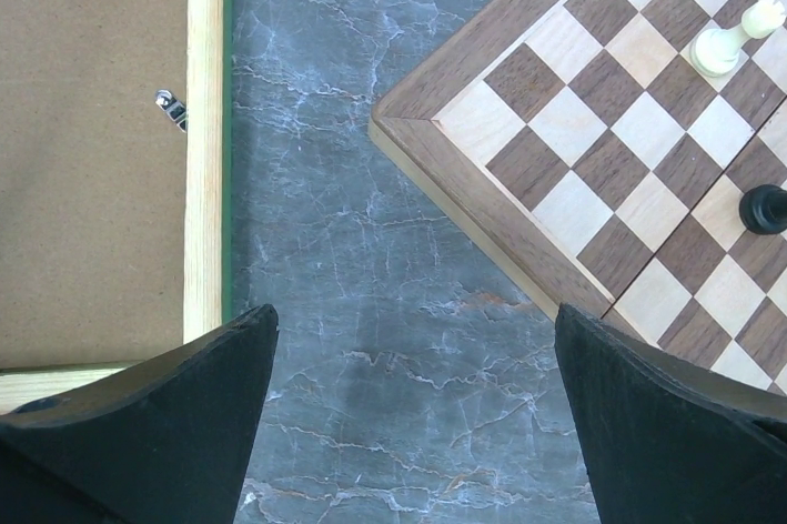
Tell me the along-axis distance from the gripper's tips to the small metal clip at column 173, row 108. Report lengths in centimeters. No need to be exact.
Counting only the direction the gripper points, the small metal clip at column 173, row 108 is ahead of the jaw tips by 10 cm.

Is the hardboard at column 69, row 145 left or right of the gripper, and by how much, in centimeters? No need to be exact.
The side offset from the fingertips to the hardboard at column 69, row 145 works out to 15 cm left.

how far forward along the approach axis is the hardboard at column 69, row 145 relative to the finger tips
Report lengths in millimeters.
Ignoring sideways offset, the hardboard at column 69, row 145 is ahead of the fingertips along the gripper's axis by 86 mm.

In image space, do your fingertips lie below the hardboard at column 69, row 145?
Yes.

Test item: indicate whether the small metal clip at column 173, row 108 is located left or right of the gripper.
Relative to my fingers, the small metal clip at column 173, row 108 is on my left.

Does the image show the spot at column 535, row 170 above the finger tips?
Yes.

